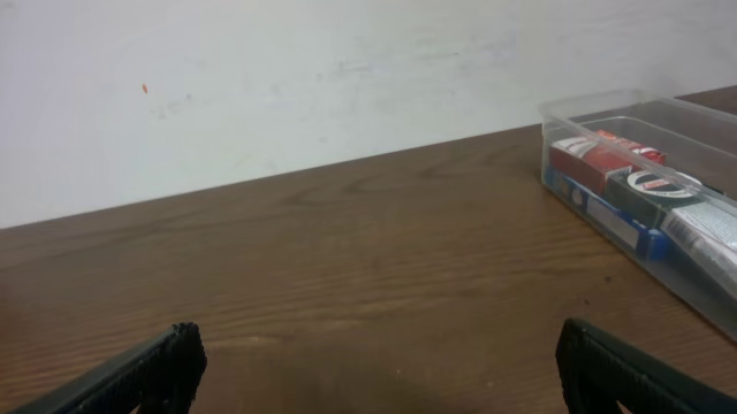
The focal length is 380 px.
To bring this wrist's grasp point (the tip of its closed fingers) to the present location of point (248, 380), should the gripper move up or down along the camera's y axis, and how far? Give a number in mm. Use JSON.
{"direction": "down", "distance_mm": 99}

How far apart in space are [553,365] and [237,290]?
0.952 feet

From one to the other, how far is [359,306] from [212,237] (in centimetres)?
24.1

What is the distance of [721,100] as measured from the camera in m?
0.63

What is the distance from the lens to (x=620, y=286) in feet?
1.03

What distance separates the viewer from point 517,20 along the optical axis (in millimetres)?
555

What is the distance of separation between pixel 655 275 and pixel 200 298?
41.9 cm

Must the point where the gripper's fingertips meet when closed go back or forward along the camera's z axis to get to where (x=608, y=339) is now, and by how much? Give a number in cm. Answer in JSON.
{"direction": "back", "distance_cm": 1.7}

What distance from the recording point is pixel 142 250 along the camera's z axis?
47.0cm

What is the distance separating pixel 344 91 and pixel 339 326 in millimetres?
368

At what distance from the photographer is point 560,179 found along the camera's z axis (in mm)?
429

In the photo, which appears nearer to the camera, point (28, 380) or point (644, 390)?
point (644, 390)

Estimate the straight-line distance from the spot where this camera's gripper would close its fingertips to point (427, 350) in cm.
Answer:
21.2

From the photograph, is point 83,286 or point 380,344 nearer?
point 380,344

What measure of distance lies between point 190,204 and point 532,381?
50.9 cm

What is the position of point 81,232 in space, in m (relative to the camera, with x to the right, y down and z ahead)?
(-0.418, 0.037, 0.533)

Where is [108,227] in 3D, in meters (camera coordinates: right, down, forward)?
(-0.382, 0.029, 0.539)

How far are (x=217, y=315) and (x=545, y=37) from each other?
1.959 feet

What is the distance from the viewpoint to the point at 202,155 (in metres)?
0.58

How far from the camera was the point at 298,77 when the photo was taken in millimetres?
544

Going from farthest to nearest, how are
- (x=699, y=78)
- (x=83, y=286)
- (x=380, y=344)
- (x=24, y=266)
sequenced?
(x=699, y=78) > (x=24, y=266) > (x=83, y=286) > (x=380, y=344)

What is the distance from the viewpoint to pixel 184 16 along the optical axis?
0.48m

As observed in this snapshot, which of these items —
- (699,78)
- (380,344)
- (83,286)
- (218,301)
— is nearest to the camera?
(380,344)

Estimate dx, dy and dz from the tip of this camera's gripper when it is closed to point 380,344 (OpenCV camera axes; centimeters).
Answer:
(0.8, 7.6, 20.4)

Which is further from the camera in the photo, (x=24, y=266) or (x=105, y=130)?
(x=105, y=130)

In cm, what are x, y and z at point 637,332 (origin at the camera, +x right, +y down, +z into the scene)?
(19.8, 9.3, 27.6)

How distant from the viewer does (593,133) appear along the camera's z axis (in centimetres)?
35.4
